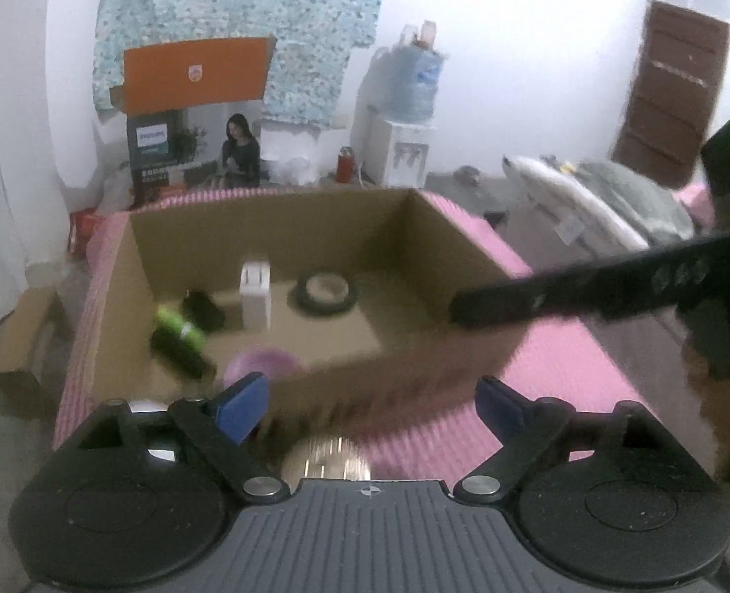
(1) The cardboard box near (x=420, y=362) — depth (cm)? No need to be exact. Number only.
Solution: 22
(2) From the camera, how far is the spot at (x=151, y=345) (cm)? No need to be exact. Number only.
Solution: 29
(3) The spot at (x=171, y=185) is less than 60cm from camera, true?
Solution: Nope
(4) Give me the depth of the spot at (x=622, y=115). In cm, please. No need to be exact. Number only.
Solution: 218
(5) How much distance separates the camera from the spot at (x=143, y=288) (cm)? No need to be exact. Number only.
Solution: 30
